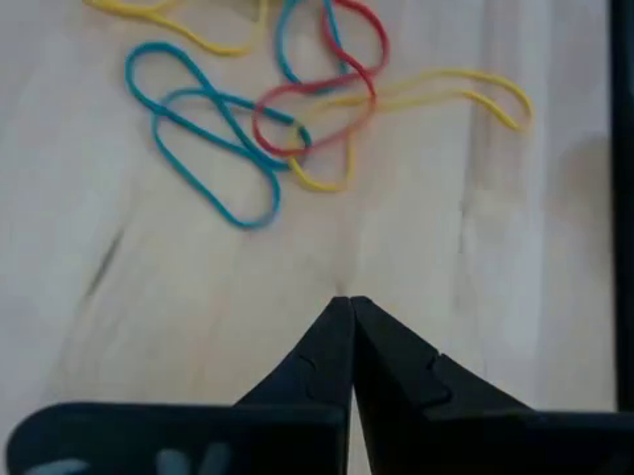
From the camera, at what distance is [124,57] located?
0.556 feet

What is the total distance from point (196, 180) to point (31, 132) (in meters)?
0.06

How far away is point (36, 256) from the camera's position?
0.458 ft

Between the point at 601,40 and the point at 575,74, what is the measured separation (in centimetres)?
4.1

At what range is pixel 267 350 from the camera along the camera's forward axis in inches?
6.14

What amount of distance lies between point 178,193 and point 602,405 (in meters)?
0.21

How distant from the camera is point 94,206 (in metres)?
0.15

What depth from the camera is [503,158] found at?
8.65 inches

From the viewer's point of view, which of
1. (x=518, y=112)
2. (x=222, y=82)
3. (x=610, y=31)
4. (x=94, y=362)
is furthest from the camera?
(x=610, y=31)

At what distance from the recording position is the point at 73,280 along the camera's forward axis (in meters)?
0.14

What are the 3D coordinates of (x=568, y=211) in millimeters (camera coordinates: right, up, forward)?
(129, 13, 225)

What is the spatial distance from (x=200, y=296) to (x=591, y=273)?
0.19 m

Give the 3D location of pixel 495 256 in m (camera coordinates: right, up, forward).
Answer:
(0.083, -0.009, 0.201)

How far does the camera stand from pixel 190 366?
0.479 ft

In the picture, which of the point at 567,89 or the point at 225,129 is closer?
the point at 225,129

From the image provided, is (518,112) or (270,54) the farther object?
(518,112)

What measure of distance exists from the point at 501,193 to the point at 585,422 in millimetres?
195

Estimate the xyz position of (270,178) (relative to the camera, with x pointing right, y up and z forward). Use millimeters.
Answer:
(-19, 24, 175)

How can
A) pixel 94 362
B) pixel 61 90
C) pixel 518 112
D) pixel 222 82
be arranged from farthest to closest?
pixel 518 112, pixel 222 82, pixel 61 90, pixel 94 362

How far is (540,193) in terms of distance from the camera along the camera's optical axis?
22.2 cm

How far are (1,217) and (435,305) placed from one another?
0.17 m

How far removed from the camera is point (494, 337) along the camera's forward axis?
18.9cm

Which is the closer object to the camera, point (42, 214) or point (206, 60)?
point (42, 214)
